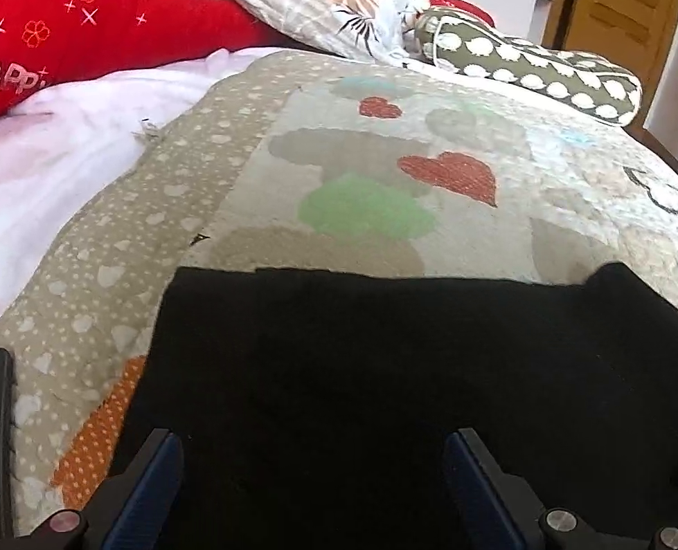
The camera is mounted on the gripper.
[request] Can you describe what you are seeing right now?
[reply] I see a black piece of cloth spread on a patterned quilt on a bed, with pillows at the far end and my gripper's fingers at the bottom.
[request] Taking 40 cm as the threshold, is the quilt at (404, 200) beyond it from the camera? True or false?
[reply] false
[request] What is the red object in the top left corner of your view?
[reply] A red pillow
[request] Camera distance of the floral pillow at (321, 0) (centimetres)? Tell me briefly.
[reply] Its depth is about 54 cm.
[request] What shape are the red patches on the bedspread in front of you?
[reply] Heart-shaped
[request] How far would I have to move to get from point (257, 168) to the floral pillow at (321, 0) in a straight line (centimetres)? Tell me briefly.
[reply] Estimated: 39 cm.
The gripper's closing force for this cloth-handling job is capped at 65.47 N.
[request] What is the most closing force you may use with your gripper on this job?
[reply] I may use at most 65.47 N of closing force.
